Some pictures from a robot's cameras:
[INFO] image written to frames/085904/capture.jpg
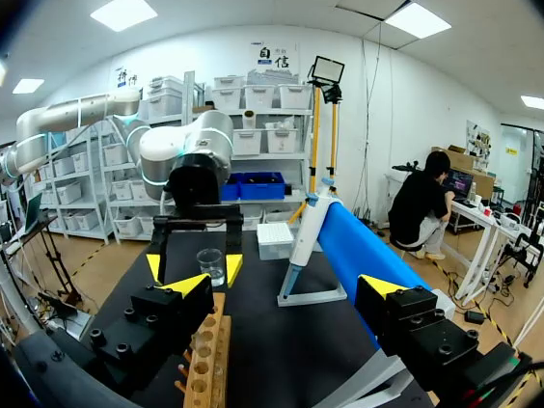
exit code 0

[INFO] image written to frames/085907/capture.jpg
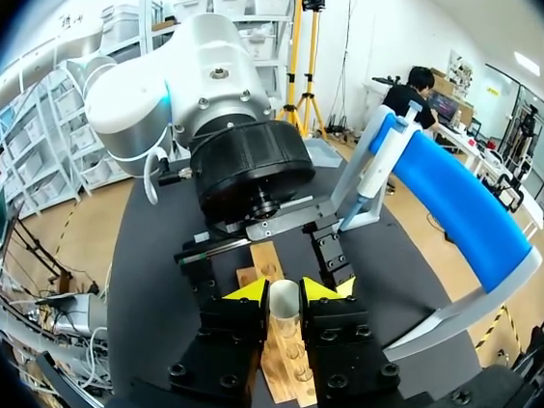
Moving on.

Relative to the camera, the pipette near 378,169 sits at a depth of twenty-three centimetres.
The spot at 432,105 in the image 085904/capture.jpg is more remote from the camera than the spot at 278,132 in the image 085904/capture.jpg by forty-two centimetres.
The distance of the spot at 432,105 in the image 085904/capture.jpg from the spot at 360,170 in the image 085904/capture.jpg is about one hundred seventy-seven centimetres.
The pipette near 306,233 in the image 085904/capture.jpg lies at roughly thirty centimetres from the camera.
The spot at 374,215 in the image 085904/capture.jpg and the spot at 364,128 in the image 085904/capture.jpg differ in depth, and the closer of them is the spot at 364,128 in the image 085904/capture.jpg.
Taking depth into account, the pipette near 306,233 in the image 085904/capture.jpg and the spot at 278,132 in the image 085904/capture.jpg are one hundred fifty-nine centimetres apart.
